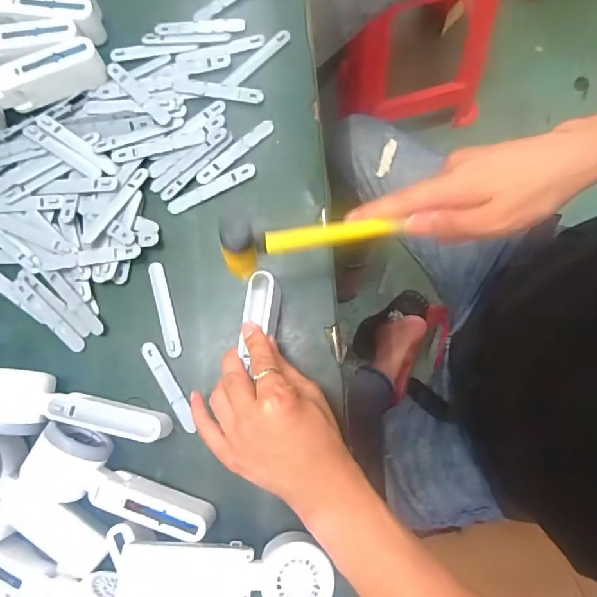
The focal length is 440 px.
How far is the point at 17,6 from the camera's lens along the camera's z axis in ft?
1.544

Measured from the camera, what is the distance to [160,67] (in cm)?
48.6

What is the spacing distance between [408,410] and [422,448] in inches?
2.46

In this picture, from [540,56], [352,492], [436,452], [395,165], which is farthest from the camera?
[540,56]

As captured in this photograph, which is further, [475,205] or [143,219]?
[143,219]

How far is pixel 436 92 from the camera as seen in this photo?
1.079 meters

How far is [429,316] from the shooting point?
3.202ft

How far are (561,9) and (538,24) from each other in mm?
65

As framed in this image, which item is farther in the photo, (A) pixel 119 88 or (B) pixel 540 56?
(B) pixel 540 56

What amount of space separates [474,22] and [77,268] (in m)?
0.993

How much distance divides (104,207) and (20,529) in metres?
0.304

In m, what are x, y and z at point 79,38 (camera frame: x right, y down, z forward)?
(-0.211, -0.249, 0.461)

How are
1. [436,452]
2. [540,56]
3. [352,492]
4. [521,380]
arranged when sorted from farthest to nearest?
[540,56]
[436,452]
[521,380]
[352,492]

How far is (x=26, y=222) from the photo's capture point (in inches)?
18.01

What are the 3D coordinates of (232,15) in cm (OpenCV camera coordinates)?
(-6.7, -29.3, 49.2)

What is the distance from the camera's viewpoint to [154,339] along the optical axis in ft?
1.441

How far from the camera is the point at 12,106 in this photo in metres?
0.477

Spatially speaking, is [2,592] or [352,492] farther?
[2,592]

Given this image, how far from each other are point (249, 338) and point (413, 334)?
57.4 cm

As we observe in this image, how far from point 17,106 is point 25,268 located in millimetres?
168

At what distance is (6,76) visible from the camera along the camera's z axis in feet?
1.495

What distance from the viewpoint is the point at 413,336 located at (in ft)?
2.847

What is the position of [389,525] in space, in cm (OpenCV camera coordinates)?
(6.6, 16.3, 30.3)
